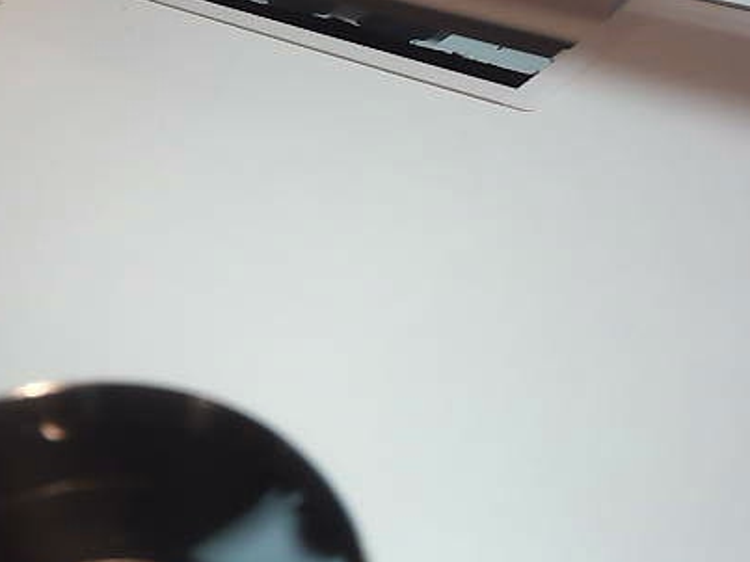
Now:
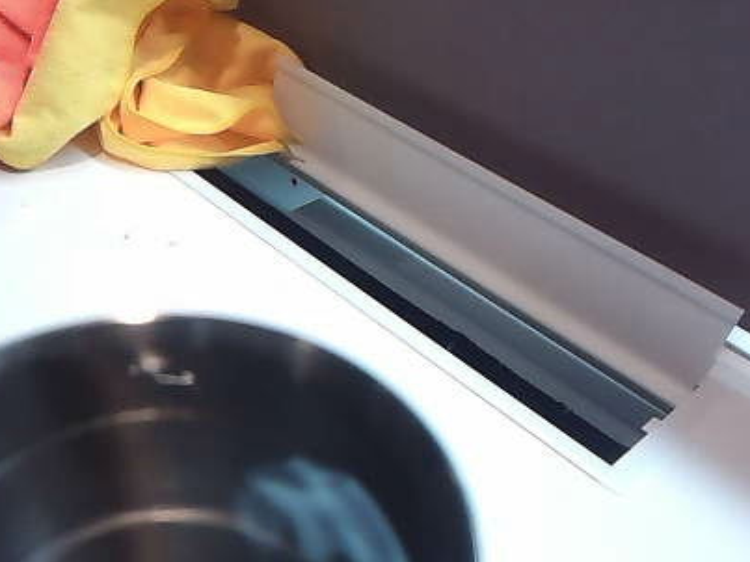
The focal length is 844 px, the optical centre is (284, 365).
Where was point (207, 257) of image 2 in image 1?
[39, 7]
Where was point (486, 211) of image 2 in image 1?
out of view
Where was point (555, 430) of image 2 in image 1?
[449, 73]
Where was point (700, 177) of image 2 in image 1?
out of view
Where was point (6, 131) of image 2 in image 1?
out of view
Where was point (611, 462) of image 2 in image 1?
[517, 88]
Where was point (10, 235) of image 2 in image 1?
out of view
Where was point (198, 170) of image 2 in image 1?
out of view
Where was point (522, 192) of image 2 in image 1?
out of view
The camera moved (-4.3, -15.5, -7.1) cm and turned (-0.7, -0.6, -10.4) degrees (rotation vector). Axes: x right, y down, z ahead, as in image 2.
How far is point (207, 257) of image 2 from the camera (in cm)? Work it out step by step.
In image 1: (39, 7)
Lens distortion: small
Corrected for the turn = (39, 7) rotated by (0.7, 0.6, 10.4) degrees = (117, -42)
Disparity in y = -42 - 257 = -299 px
Pixels from centre = -42 - 365 = -407 px
Depth = (focal length * move down - pixels from centre * move ahead) / disparity = (844 * (-15.5) - (-407) * (-7.1)) / (-299) = (-13082 - 2889.7) / (-299) = -15971.7 / (-299) = 53.4 cm
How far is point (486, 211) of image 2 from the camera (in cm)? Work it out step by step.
In image 1: out of view, so can't triangulate
Depth by eye ~ 54.0 cm
